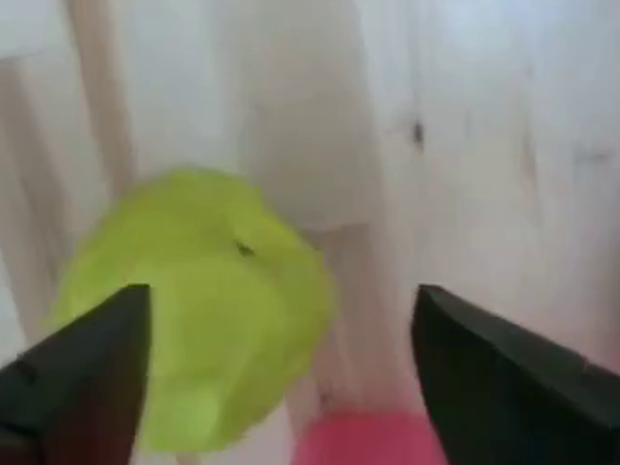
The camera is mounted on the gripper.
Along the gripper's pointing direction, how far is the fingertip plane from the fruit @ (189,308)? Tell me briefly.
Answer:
About 0.028 m, forward only.
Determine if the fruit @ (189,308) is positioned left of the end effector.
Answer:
Yes
